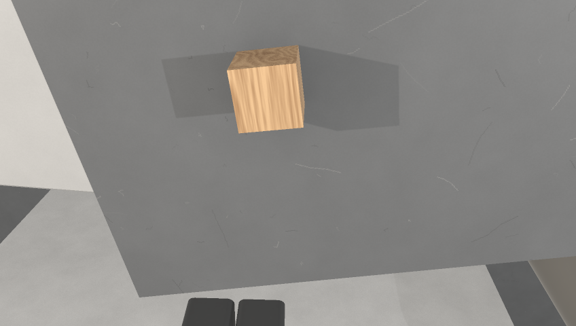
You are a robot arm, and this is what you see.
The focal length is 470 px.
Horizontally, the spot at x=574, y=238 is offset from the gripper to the right.
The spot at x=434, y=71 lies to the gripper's right.
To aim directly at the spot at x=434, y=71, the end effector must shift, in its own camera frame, up.
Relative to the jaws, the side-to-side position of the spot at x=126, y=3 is 66 millimeters left.
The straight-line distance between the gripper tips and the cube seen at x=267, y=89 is 119 millimeters.
